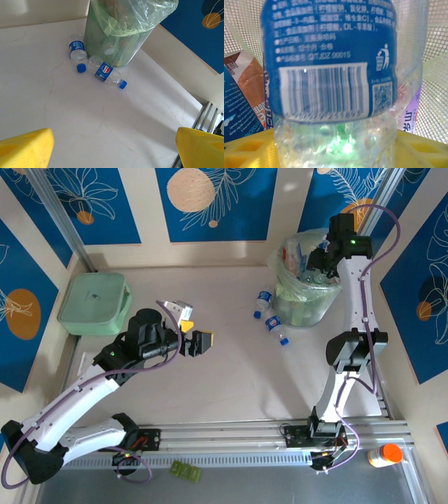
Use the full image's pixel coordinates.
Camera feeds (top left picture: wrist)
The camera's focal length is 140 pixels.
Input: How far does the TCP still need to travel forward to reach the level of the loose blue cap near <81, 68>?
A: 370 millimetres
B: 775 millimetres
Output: A: 370 millimetres
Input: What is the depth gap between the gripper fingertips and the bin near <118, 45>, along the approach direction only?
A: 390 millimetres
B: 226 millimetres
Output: A: 390 millimetres
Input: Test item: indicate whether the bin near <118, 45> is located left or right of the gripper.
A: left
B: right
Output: B: right
